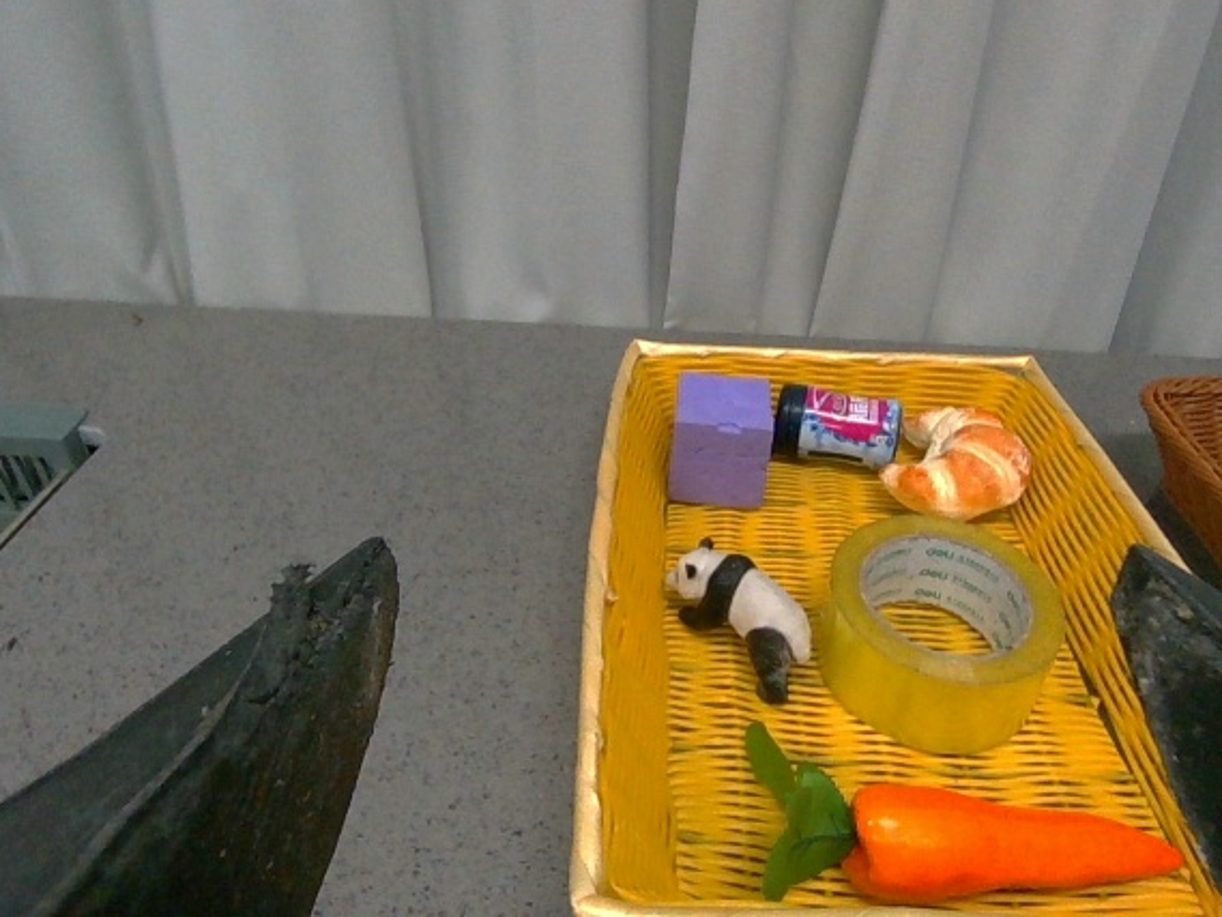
How wide is the tape from the gripper's point of view? Measure in cm. -> The tape: about 9.9 cm.
